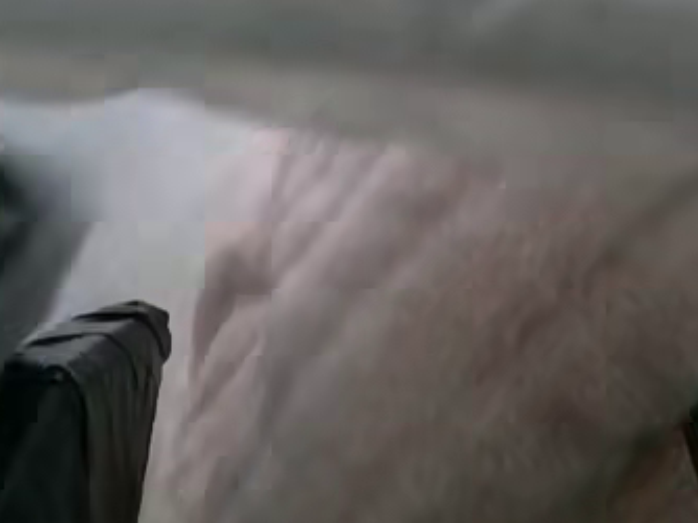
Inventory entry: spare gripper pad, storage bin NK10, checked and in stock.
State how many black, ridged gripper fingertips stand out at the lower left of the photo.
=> There is one at the lower left.
Along the viewing direction, how far away is the spot at (504,383)?
=> 7.9 cm
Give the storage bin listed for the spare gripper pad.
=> Bin NK10
depth from camera for the point at (515,302)
=> 8.0 cm
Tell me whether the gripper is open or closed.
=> The gripper looks open.
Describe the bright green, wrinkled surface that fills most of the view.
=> It's pinkish-brown, not bright green.
